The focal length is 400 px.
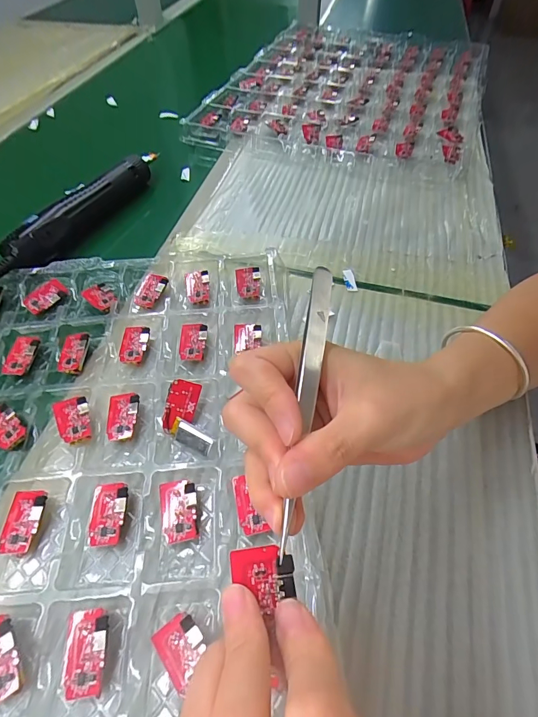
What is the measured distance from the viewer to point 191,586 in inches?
8.20

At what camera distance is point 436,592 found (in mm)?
223

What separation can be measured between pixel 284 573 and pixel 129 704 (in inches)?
5.06

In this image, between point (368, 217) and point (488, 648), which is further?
point (368, 217)

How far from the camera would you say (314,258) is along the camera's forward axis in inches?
15.33

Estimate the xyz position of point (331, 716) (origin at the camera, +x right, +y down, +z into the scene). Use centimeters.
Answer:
(1.5, 8.8, 9.7)

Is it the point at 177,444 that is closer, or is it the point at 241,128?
the point at 177,444

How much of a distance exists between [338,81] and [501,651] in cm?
73.9

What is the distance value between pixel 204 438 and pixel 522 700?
0.215 m

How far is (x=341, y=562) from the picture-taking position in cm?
23.0

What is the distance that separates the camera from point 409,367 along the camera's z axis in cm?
19.1

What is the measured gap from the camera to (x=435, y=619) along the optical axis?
21.5 cm

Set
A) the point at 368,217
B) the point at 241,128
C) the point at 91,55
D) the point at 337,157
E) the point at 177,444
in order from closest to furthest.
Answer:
1. the point at 177,444
2. the point at 368,217
3. the point at 337,157
4. the point at 241,128
5. the point at 91,55

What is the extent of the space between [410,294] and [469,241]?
106mm

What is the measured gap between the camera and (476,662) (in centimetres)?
20.4

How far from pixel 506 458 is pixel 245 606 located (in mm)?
218

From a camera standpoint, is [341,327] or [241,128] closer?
[341,327]

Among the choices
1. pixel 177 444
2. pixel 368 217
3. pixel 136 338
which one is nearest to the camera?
pixel 177 444

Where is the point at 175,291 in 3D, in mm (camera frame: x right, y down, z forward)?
(-84, -61, 356)

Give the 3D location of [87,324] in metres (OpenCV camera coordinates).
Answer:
(-0.152, -0.028, 0.331)

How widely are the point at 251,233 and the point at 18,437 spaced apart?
0.913 feet

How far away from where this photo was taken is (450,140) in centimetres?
52.1

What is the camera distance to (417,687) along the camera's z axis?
7.75 inches
